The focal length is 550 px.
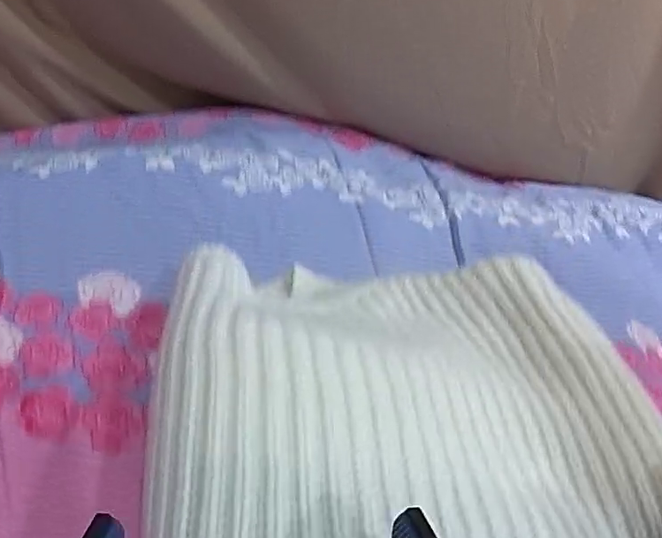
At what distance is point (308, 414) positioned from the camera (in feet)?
0.542

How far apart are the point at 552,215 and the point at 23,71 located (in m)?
0.509

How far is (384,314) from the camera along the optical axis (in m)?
0.253

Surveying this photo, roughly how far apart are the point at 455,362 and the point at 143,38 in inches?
15.52

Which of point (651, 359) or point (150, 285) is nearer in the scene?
point (150, 285)

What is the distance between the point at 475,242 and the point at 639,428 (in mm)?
246

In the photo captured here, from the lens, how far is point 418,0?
420 mm

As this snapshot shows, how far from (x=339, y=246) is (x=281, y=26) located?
20.4 centimetres

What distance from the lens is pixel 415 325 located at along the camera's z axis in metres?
0.242

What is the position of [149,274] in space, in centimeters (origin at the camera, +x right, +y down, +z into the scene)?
(-10.8, 0.1, 31.4)

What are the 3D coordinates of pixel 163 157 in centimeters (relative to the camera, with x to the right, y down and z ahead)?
(-12.3, -8.7, 39.2)

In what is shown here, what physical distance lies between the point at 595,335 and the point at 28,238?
329 mm

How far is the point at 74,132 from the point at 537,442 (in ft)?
1.520

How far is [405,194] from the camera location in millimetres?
452

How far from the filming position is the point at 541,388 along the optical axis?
206 millimetres

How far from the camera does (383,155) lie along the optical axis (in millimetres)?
504

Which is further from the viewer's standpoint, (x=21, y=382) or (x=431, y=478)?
(x=21, y=382)

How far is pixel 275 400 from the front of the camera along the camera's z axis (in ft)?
0.546

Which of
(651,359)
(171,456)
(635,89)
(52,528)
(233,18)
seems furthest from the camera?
(635,89)

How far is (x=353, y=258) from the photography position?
365 mm

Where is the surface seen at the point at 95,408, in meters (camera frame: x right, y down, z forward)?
(-0.108, 0.062, 0.227)

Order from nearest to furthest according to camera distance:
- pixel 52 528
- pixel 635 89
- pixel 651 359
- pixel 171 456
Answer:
1. pixel 171 456
2. pixel 52 528
3. pixel 651 359
4. pixel 635 89

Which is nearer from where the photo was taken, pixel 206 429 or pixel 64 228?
pixel 206 429
